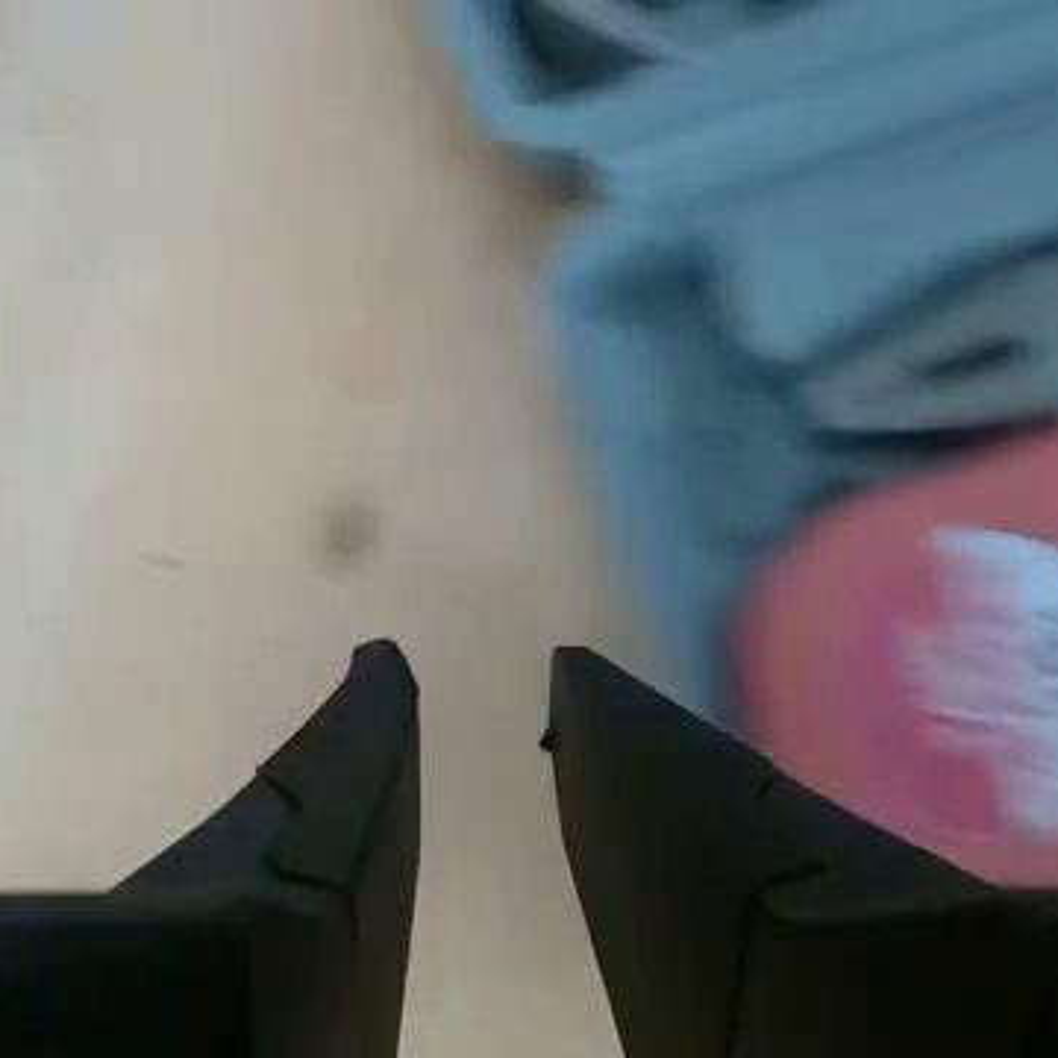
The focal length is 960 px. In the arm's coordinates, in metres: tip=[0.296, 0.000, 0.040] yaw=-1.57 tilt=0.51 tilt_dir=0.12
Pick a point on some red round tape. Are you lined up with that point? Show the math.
Red round tape: at (1015, 692)
Spot straight below the gripper: (486, 699)
Error right in the picture: about 0.067 m
Error up in the picture: about 0.001 m
Picture right, in the arm's axes = (cos(yaw), sin(yaw)) = (cos(-1.57), sin(-1.57)) = (0.001, -1.000)
Picture up, in the arm's axes = (-sin(yaw), cos(yaw)) = (1.000, 0.001)
Move = error right * picture right + error up * picture up = 0.067 * (0.001, -1.000) + 0.001 * (1.000, 0.001) = (0.001, -0.067) m
Goal = tip + move = (0.296, 0.000) + (0.001, -0.067) = (0.297, -0.067) m
Length of the move = sqrt(0.001^2 + (-0.067)^2) = 0.067 m
Lined up (within 0.02 m)? 0.067 >= 0.02, so no
